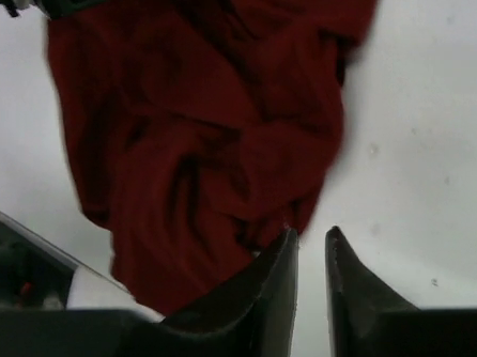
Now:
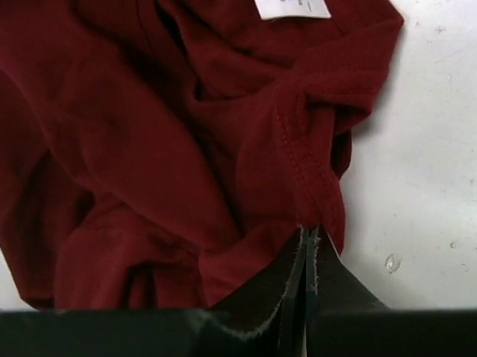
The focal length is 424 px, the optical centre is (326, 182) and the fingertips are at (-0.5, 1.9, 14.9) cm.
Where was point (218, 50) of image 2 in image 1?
[253, 2]
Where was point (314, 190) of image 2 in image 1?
[322, 95]
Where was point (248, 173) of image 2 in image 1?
[273, 85]
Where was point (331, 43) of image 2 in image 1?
out of view
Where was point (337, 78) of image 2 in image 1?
[336, 19]
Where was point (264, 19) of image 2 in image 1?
out of view
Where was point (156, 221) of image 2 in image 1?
[205, 120]
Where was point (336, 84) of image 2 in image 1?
[336, 23]
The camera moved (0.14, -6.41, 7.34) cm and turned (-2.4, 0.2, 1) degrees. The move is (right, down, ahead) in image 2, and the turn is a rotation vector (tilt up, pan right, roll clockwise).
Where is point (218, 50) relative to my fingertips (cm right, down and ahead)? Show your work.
Same point in image 1: (253, 2)
Lens distortion: small
Corrected for the turn = (253, 2) rotated by (2.4, -0.2, -1) degrees = (247, -18)
Disparity in y = -18 - 50 = -68 px
Pixels from centre = -18 - 182 = -200 px
Depth = (focal length · move down - pixels from centre · move ahead) / disparity = (424 · (-6.41) - (-200) · 7.34) / (-68) = (-2717.84 - (-1468)) / (-68) = -1249.84 / (-68) = 18.4 cm
Right of the camera = (x - centre x) · depth / focal length = (218 - 326) · 18.4 / 424 = -4.7 cm
Down from the camera = (y - centre y) · depth / focal length = (50 - 182) · 18.4 / 424 = -5.7 cm
Offset = (right, down, depth) - fingertips = (-4.7, -5.7, 18.4) - (-0.5, 1.9, 14.9) = (-4.2, -7.6, 3.5) cm
Is that point where the fingertips would close? no
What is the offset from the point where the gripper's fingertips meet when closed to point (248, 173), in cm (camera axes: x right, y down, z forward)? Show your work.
Same point in image 1: (273, 85)
Lens distortion: small
Corrected for the turn = (273, 85) rotated by (2.4, -0.2, -1) degrees = (269, 67)
Disparity in y = 67 - 173 = -106 px
Pixels from centre = 67 - 182 = -115 px
Depth = (focal length · move down - pixels from centre · move ahead) / disparity = (424 · (-6.41) - (-115) · 7.34) / (-106) = (-2717.84 - (-844.1)) / (-106) = -1873.74 / (-106) = 17.7 cm
Right of the camera = (x - centre x) · depth / focal length = (248 - 326) · 17.7 / 424 = -3.3 cm
Down from the camera = (y - centre y) · depth / focal length = (173 - 182) · 17.7 / 424 = -0.4 cm
Offset = (right, down, depth) - fingertips = (-3.3, -0.4, 17.7) - (-0.5, 1.9, 14.9) = (-2.8, -2.3, 2.8) cm
Is that point where the fingertips would close? no
